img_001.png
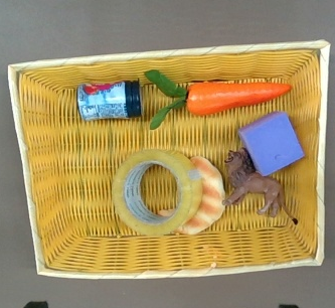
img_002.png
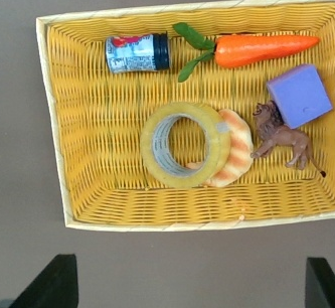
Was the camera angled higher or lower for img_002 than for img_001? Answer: Lower
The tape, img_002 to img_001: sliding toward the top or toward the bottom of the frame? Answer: Toward the bottom
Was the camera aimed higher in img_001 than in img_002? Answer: Yes
